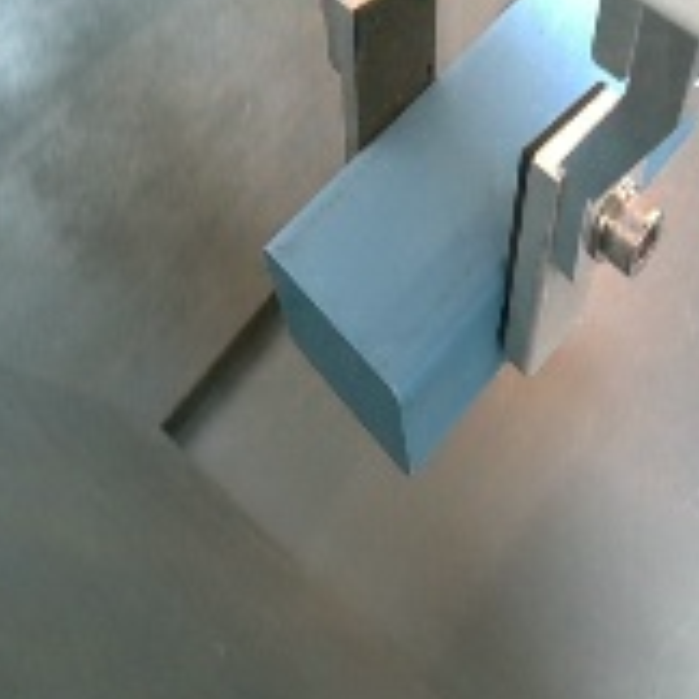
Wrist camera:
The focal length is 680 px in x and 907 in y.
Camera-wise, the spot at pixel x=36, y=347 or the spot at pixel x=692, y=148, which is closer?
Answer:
The nearer one is the spot at pixel x=36, y=347.
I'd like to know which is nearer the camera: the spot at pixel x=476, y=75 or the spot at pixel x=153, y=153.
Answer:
The nearer one is the spot at pixel x=476, y=75.
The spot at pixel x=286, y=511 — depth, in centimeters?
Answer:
Somewhere near 20.9 cm.
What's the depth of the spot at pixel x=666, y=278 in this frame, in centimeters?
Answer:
Its depth is about 23.1 cm.
